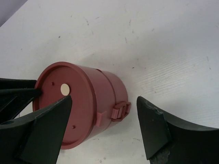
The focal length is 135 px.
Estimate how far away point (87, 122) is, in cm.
20.3
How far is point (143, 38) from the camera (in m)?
0.299
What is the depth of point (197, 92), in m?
0.249
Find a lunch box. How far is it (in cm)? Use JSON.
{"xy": [78, 102], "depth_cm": 21.4}
